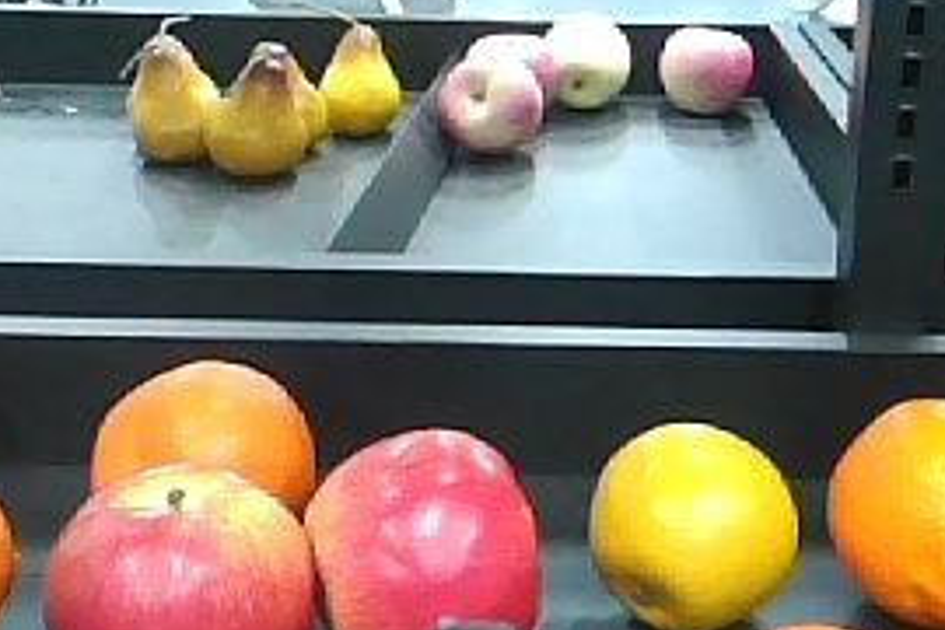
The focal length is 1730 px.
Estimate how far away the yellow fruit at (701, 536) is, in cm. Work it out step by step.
True size ≈ 8.2 cm
Endpoints: (617, 453), (766, 601)
Size in pixels = √((766 − 617)² + (601 − 453)²) = 210 px
Depth = focal length × true size ÷ size in pixels = 1730 × 8.2 ÷ 210 = 67.6 cm
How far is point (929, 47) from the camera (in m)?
0.80
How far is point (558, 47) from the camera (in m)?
1.46
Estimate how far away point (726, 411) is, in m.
0.83
